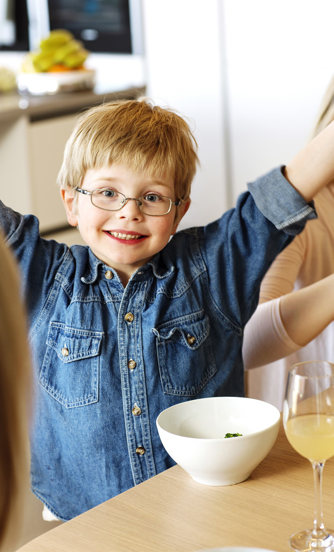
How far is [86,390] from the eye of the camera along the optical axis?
3.28ft

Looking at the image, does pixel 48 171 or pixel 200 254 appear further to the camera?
pixel 48 171

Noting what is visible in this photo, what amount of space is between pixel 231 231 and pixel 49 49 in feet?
8.12

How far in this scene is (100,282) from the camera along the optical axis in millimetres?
1062

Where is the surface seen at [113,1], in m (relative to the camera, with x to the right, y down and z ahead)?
(-0.29, -1.51, 3.49)

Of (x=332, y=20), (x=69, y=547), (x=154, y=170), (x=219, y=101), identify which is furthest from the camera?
(x=219, y=101)

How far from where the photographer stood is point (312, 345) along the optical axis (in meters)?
1.48

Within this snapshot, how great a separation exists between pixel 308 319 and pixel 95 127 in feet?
1.69

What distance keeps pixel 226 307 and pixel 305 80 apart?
211 cm

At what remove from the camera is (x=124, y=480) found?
1.02m

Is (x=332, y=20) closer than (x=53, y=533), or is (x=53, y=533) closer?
(x=53, y=533)

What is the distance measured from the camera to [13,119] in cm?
287

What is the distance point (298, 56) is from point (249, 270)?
2.10 metres

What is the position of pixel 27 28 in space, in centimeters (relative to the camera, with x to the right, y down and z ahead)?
(-84, -148, 382)

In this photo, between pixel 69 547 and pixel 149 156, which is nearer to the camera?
pixel 69 547

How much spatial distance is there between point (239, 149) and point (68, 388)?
242 cm

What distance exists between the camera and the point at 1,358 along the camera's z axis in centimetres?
47

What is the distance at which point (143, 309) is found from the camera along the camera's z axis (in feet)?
3.43

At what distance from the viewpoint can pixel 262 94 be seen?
3076 millimetres

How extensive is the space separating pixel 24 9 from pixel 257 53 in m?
1.56

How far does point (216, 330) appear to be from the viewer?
1081 millimetres

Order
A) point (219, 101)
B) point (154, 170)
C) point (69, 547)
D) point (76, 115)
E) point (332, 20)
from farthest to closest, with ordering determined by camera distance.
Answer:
point (219, 101) → point (332, 20) → point (76, 115) → point (154, 170) → point (69, 547)

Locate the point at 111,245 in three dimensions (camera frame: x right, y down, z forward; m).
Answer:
(-0.09, -0.05, 1.03)
